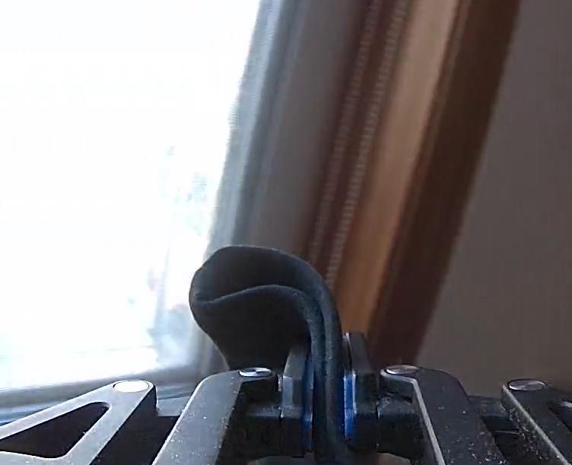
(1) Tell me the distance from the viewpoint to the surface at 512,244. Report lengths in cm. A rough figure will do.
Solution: 61 centimeters.
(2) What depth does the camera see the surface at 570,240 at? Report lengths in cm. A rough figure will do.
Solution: 70 centimeters.
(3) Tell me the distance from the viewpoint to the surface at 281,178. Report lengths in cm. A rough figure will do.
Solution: 50 centimeters.
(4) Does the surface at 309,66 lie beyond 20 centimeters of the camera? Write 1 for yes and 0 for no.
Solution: 1
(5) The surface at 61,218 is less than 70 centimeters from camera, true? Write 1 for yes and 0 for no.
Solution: 1
